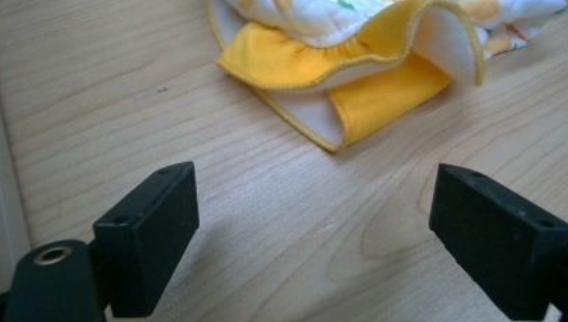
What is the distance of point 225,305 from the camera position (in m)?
0.099

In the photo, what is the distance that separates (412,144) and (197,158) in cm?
9.3

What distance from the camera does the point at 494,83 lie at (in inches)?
6.11

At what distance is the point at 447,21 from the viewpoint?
0.338ft

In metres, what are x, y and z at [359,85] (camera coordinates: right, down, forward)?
(0.033, -0.033, 0.133)

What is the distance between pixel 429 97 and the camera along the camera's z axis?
0.461ft

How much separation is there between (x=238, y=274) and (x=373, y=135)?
0.265 feet

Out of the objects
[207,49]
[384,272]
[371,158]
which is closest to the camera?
[384,272]

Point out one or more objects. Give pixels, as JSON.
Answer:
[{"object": "cloth", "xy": [353, 56]}]

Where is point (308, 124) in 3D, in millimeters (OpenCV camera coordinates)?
(11, -16, 136)

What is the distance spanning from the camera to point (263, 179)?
122mm

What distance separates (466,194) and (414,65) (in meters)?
0.080

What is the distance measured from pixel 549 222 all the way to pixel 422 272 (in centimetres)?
5.4

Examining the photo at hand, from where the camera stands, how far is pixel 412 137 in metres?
0.136

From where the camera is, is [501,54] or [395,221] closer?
[395,221]

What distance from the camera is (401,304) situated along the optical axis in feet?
0.335

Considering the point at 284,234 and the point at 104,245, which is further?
the point at 284,234

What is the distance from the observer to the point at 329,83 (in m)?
0.120
